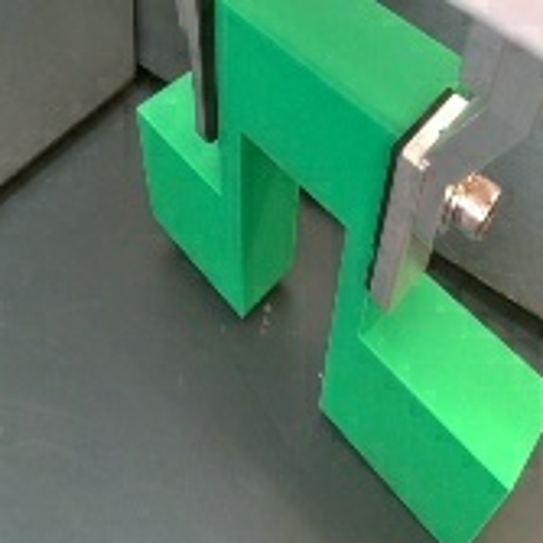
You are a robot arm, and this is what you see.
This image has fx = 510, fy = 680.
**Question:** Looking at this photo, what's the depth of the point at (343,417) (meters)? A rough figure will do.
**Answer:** 0.19 m

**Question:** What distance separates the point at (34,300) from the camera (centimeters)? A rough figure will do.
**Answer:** 23 cm

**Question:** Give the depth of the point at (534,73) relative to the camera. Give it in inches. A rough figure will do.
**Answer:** 4 in

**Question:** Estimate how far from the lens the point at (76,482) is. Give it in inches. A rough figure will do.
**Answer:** 7 in

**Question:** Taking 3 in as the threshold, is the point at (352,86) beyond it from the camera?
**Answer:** Yes

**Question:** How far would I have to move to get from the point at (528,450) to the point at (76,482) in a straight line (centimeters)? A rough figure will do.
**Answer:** 15 cm

